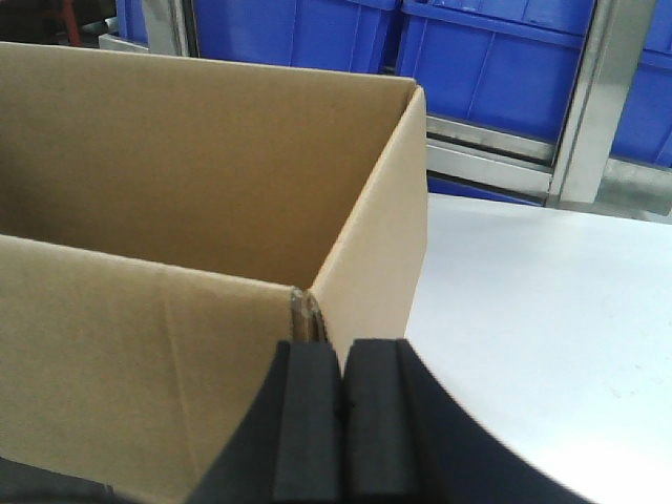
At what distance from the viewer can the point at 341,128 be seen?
365 millimetres

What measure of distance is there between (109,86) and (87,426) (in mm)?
289

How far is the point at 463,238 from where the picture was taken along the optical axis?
2.259 ft

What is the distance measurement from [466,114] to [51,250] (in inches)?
28.86

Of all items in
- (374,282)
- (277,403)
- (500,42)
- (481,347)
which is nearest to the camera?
(277,403)

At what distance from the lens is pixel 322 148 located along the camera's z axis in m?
0.38

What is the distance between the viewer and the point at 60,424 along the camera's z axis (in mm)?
202

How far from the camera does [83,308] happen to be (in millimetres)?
164

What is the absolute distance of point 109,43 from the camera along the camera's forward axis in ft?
2.96

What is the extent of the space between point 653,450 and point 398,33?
63.7cm

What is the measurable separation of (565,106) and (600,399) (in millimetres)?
449

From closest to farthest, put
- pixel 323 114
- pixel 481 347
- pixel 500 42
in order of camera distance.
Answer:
1. pixel 323 114
2. pixel 481 347
3. pixel 500 42

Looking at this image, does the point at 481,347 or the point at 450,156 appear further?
the point at 450,156

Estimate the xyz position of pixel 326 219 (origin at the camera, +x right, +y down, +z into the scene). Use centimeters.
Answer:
(-0.8, -1.2, 41.7)

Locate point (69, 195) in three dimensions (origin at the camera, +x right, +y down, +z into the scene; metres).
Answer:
(-0.239, -0.035, 0.468)

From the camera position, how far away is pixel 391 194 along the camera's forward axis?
23.4 centimetres

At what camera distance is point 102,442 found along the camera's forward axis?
0.648 ft

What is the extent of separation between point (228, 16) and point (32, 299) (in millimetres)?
751

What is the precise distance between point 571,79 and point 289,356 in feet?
2.52

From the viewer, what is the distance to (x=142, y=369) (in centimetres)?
16.9

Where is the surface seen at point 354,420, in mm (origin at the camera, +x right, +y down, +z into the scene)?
(3, 29, 82)

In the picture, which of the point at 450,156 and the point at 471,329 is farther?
the point at 450,156
